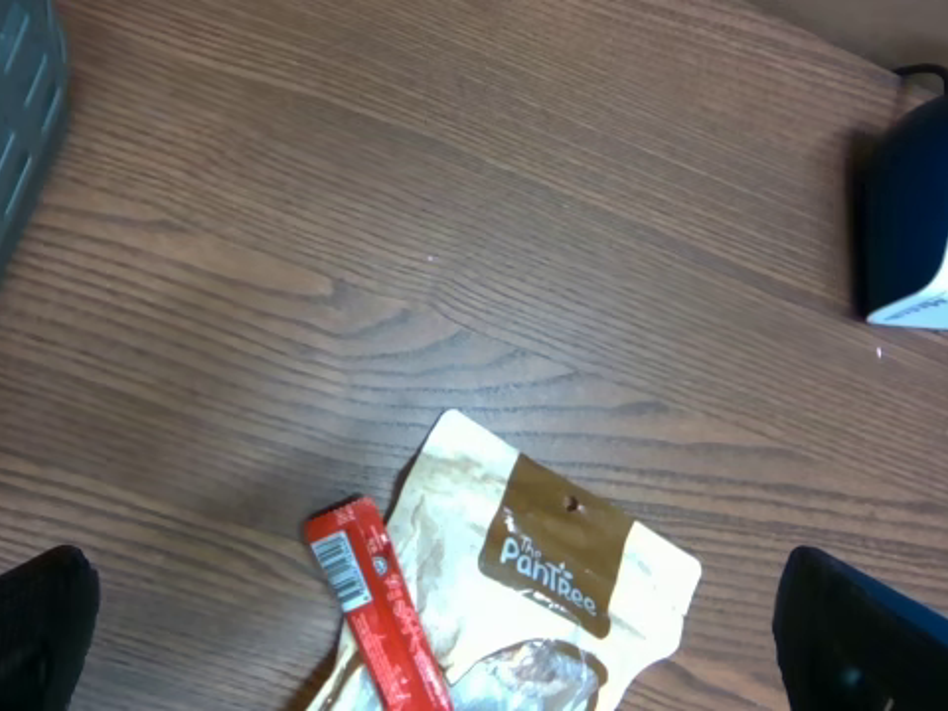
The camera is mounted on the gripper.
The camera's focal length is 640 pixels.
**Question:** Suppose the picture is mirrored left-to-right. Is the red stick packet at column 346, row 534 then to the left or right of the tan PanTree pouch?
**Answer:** right

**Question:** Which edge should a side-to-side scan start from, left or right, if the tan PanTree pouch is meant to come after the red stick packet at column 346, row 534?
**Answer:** left

